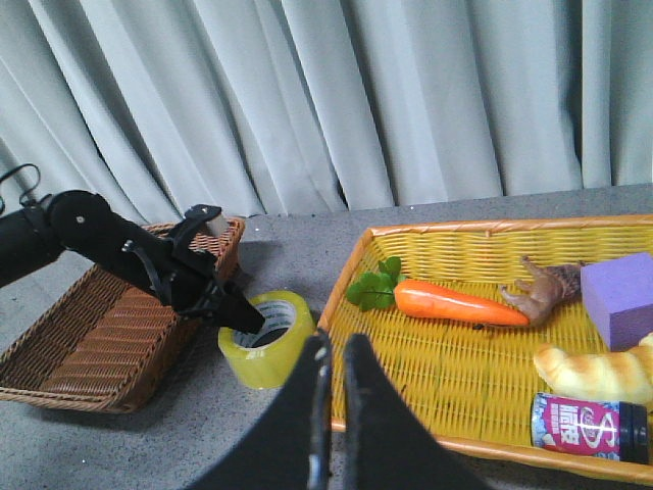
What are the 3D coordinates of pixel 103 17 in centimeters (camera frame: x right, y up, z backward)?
(-32.2, 30.8, -71.7)

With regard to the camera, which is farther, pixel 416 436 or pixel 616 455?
pixel 616 455

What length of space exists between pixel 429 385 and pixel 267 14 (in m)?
0.49

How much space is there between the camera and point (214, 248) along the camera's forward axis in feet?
2.55

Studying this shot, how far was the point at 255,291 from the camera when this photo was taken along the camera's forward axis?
2.332 feet

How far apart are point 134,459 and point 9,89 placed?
2.221ft

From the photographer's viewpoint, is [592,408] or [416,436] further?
[592,408]

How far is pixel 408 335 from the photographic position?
0.55m

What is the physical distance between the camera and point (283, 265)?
2.437 ft

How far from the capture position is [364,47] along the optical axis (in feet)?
2.20

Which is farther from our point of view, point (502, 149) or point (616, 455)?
point (502, 149)

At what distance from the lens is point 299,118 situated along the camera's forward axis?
0.73 metres

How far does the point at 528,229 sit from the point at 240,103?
1.436ft

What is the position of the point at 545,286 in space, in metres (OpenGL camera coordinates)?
(0.219, -0.053, -0.511)

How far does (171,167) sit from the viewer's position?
0.87 m

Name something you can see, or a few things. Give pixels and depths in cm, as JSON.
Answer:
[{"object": "can", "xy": [587, 423], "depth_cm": 36.5}, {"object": "purple block", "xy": [617, 296], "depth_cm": 43.5}, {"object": "tape", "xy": [267, 331], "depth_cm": 61.9}]

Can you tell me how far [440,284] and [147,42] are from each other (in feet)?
1.75

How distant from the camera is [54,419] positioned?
608 mm
